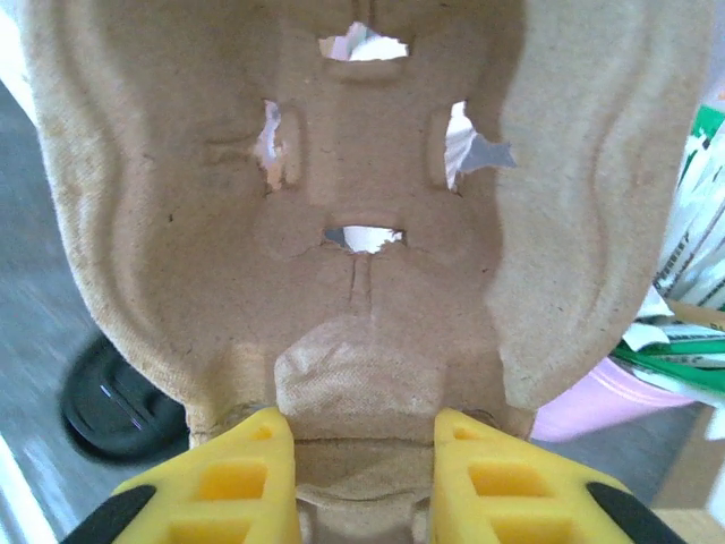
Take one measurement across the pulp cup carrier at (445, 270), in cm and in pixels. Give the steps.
Real size: about 10.4 cm
Edges: (73, 270), (655, 270)
Size in pixels = 655 - 73 = 582 px
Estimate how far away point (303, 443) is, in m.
0.076
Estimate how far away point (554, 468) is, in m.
0.068
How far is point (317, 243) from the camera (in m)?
0.117
